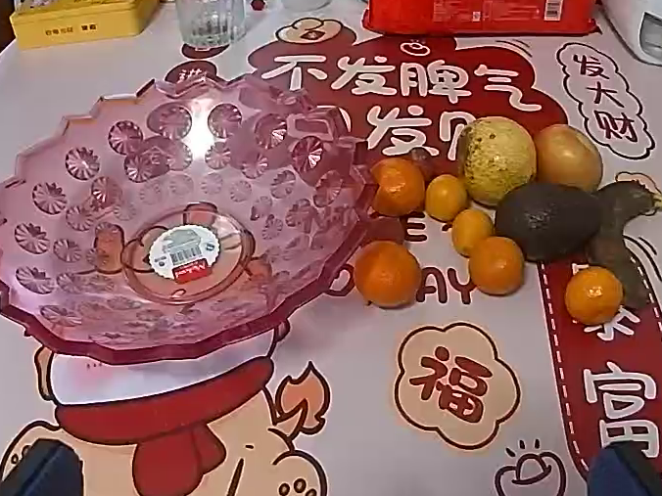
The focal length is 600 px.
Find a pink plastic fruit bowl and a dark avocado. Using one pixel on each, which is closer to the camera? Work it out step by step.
Pink plastic fruit bowl: pixel (176, 218), depth: about 47.6 cm
Dark avocado: pixel (546, 218), depth: about 41.2 cm
Compare the depths: 41.2 < 47.6
Closer to the camera: dark avocado
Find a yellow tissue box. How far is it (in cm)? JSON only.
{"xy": [112, 6], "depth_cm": 65.9}
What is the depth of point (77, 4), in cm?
66.6
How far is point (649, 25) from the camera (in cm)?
60.2
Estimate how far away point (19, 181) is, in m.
0.418
